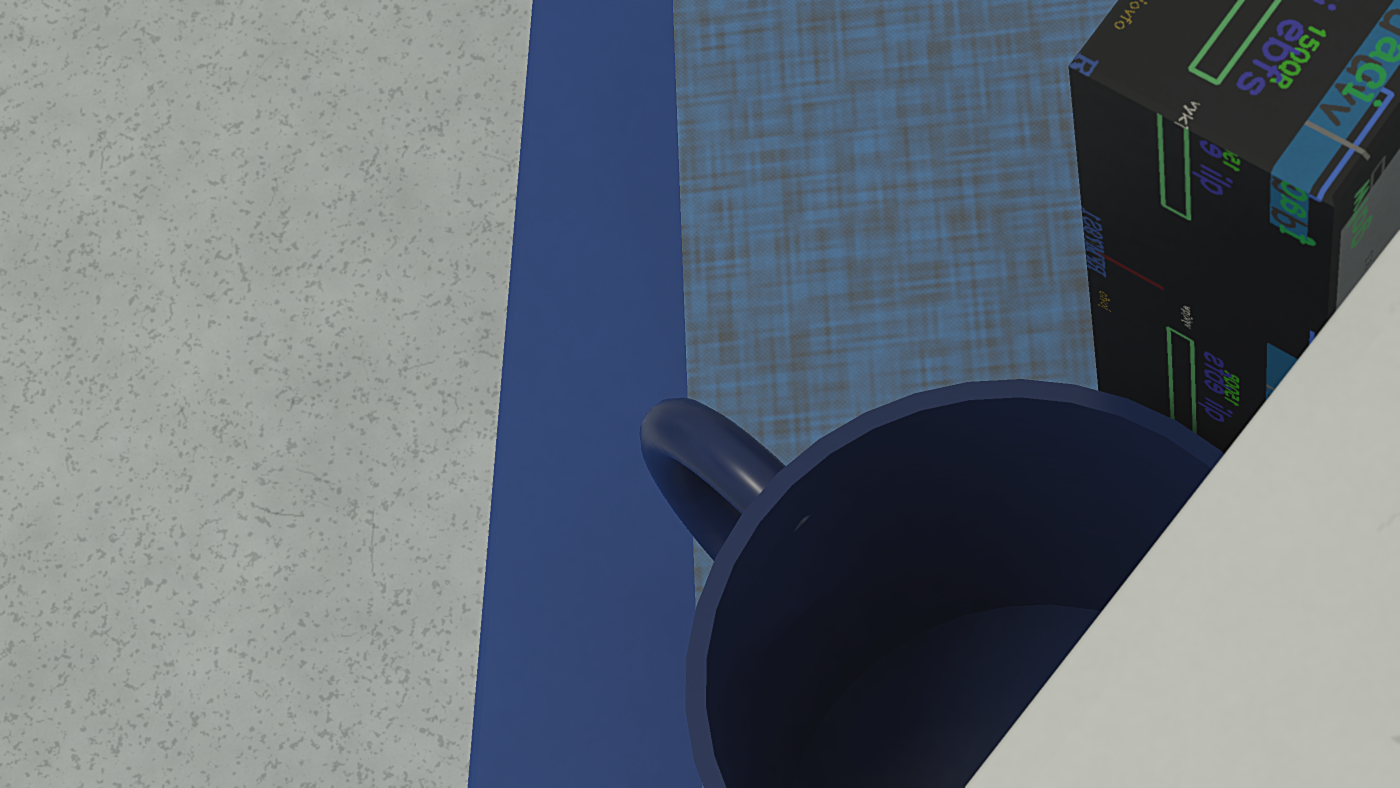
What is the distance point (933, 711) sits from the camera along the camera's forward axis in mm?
526

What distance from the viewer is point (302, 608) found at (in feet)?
4.474

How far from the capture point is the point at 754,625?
1.550ft

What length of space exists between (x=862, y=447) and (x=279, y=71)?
1064mm

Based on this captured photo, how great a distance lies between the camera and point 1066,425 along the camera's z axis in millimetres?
462

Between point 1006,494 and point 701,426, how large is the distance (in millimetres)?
51

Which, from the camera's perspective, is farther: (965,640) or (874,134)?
(874,134)

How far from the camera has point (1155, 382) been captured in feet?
1.485

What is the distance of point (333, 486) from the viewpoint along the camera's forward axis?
1387 mm

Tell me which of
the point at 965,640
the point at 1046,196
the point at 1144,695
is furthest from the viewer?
the point at 1046,196

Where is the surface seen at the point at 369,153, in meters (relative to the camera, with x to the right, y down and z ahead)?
(-0.156, -0.114, 1.460)

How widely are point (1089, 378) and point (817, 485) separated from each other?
106 mm

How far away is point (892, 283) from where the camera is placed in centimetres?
56.7

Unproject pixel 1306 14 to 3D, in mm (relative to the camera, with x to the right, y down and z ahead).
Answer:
(75, -47, 382)

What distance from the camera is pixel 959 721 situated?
0.525 meters

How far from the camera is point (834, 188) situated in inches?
22.73

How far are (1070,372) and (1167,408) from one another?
9.6 centimetres

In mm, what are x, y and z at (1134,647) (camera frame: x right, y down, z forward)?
(35, 20, 246)

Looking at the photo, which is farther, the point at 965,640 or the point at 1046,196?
the point at 1046,196

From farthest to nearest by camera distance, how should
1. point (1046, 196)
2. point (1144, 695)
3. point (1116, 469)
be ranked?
1. point (1046, 196)
2. point (1116, 469)
3. point (1144, 695)

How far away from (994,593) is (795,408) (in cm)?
5.6

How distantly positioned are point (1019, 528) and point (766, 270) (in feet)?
0.304
